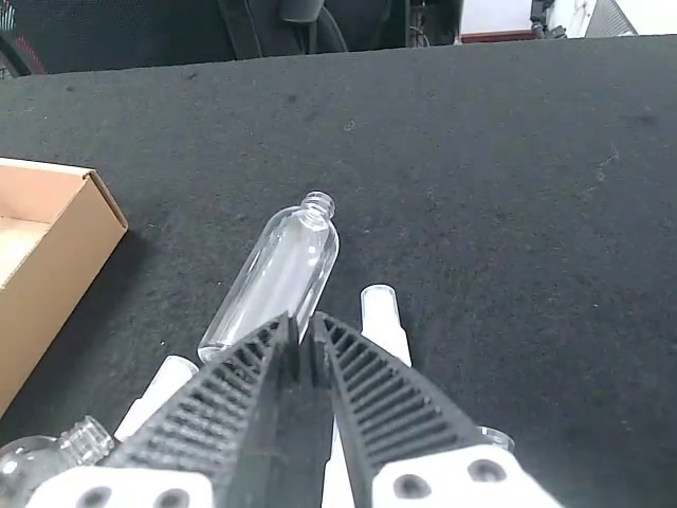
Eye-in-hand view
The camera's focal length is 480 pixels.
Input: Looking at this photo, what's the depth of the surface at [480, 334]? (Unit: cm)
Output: approximately 22.6 cm
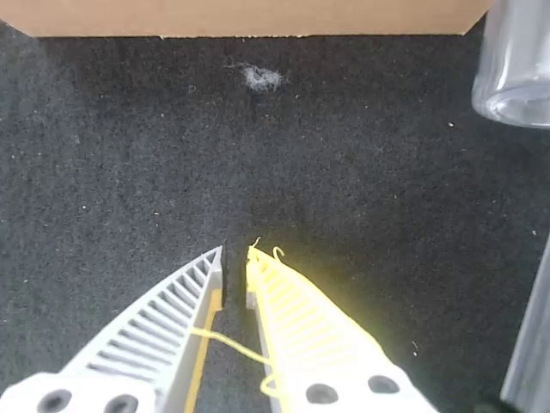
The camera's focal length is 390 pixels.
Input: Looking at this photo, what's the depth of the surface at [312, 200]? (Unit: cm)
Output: approximately 13.1 cm
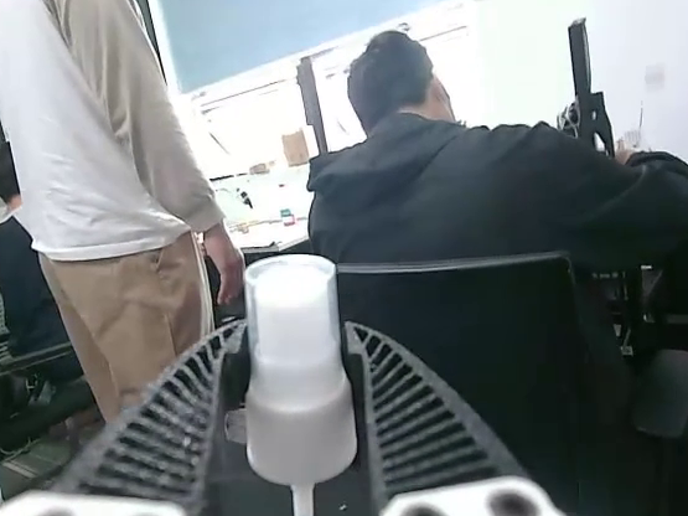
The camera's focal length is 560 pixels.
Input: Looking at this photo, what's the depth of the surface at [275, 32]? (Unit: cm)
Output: approximately 251.7 cm
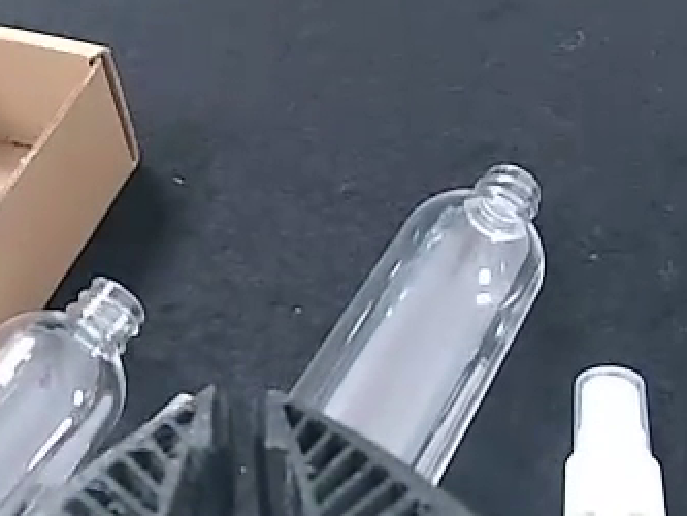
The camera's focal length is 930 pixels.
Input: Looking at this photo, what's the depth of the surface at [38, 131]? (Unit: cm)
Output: approximately 30.7 cm
